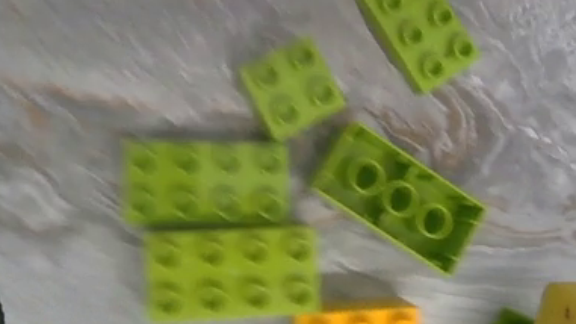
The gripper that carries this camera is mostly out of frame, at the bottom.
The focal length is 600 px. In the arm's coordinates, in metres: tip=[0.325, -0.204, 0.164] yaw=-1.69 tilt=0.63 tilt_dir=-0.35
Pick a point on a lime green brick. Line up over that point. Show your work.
Lime green brick: at (416, 26)
Spot straight below the gripper: (204, 244)
Offset right in the picture: about 0.087 m
Offset up in the picture: about 0.086 m
Picture right, in the arm's axes = (cos(yaw), sin(yaw)) = (cos(-1.69), sin(-1.69)) = (-0.119, -0.993)
Picture up, in the arm's axes = (-sin(yaw), cos(yaw)) = (0.993, -0.119)
Move = offset right * picture right + offset up * picture up = 0.087 * (-0.119, -0.993) + 0.086 * (0.993, -0.119) = (0.075, -0.097) m
New position = tip + move = (0.325, -0.204) + (0.075, -0.097) = (0.400, -0.301) m
Distance to move = sqrt(0.075^2 + (-0.097)^2) = 0.123 m
Already lined up (within 0.02 m)? 0.123 >= 0.02, so no
